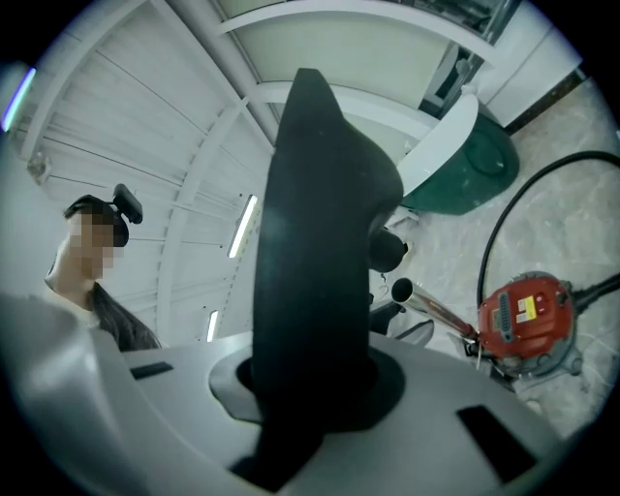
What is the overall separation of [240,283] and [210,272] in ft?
4.449

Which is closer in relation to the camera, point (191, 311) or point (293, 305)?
point (293, 305)

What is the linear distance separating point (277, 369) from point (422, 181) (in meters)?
1.256

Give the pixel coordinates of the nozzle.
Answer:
(436, 309)

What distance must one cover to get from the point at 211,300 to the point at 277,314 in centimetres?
360.1

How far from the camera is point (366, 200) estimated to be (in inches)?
2.99

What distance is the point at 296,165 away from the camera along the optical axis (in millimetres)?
74

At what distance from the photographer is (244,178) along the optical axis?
230.3 cm

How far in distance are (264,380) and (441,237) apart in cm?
172.9

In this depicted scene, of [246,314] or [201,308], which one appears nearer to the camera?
[201,308]

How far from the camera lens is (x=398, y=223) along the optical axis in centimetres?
247.8

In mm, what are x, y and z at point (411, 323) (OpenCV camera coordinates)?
(925, 681, 1114)

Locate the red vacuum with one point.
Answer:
(523,319)

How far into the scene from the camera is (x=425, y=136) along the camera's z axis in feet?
3.157

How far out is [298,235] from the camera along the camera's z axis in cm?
7.4

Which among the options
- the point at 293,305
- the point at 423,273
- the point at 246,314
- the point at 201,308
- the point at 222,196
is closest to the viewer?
the point at 293,305

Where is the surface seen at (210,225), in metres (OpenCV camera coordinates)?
(-1.606, -0.390, 2.054)

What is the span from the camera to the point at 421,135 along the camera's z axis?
0.983 meters

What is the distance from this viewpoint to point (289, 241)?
74mm
